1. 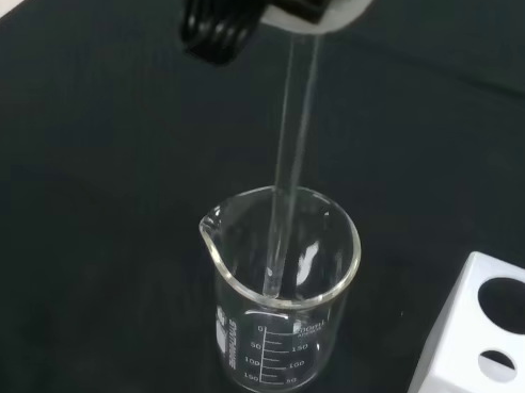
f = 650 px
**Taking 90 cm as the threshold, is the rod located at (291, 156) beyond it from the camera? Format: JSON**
{"answer": false}

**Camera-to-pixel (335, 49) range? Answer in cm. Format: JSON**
{"answer_cm": 55.3}

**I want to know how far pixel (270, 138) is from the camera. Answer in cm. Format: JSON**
{"answer_cm": 47.7}

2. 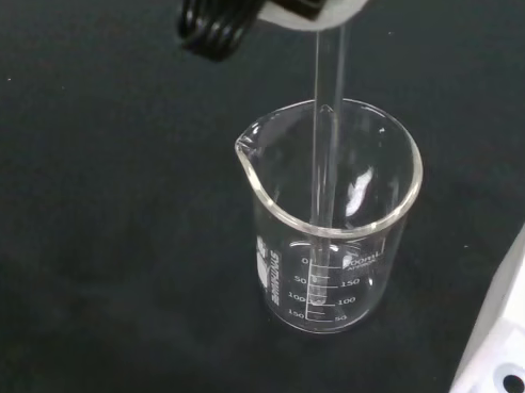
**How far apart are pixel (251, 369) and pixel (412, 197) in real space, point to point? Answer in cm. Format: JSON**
{"answer_cm": 11.9}

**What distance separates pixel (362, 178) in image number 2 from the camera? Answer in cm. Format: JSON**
{"answer_cm": 29.2}

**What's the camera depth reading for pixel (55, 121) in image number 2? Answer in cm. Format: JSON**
{"answer_cm": 40.2}

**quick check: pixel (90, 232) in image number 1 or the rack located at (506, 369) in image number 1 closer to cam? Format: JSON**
{"answer": "rack located at (506, 369) in image number 1"}

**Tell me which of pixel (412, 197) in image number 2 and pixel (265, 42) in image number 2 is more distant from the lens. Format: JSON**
{"answer": "pixel (265, 42) in image number 2"}

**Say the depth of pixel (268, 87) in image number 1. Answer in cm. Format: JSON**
{"answer_cm": 51.5}

